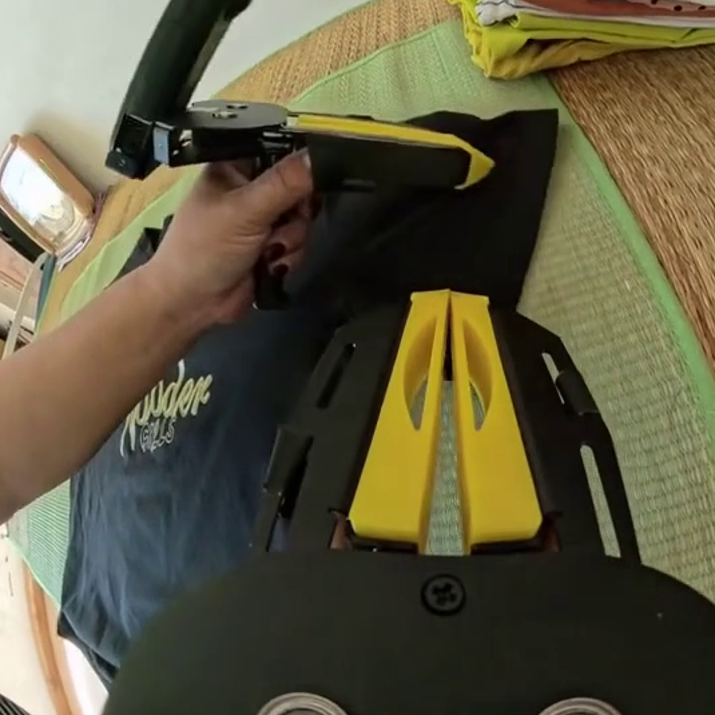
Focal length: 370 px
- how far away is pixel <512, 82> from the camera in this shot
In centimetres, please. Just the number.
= 23.6
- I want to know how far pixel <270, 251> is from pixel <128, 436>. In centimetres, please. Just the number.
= 31.3
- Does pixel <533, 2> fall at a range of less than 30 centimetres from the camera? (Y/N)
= Y
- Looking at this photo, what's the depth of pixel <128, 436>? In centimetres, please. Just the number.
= 38.8
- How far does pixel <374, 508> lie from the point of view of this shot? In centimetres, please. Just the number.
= 6.6
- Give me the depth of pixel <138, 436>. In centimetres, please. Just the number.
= 37.5
